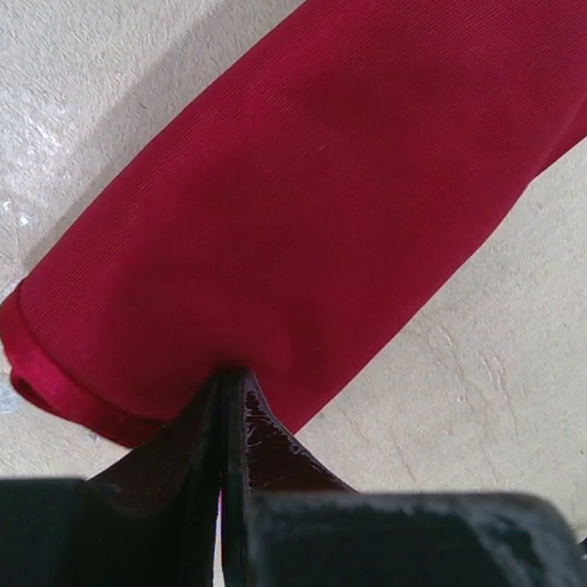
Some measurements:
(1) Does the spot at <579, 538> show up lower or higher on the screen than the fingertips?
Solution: lower
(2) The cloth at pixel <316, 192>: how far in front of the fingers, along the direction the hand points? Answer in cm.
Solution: 1.3
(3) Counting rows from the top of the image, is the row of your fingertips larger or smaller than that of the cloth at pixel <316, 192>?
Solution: larger
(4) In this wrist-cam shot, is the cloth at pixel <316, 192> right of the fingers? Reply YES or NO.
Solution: YES
